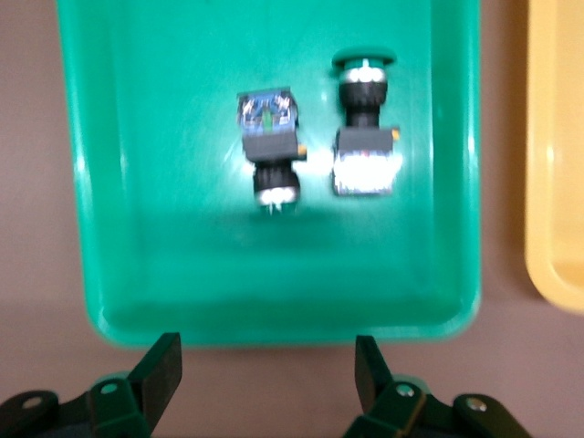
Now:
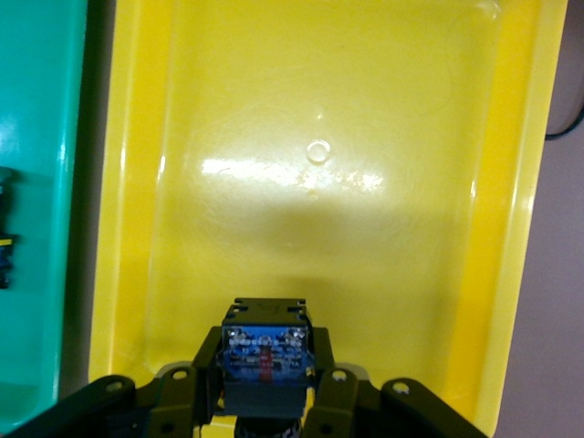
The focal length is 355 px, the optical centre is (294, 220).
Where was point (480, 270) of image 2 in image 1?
out of view
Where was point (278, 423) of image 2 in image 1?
moved
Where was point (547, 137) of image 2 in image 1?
out of view
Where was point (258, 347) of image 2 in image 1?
moved
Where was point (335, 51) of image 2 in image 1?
out of view
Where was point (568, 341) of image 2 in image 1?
out of view
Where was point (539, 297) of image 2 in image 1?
out of view
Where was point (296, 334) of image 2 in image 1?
moved
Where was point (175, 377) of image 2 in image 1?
on the gripper
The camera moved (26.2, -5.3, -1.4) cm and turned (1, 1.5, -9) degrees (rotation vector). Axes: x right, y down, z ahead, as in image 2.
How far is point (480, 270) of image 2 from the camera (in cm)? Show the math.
Same point in image 1: out of view, so can't triangulate
Estimated depth ~ 23.3 cm
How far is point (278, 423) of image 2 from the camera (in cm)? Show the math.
Same point in image 1: it moved, so can't triangulate
Estimated depth ~ 14.9 cm
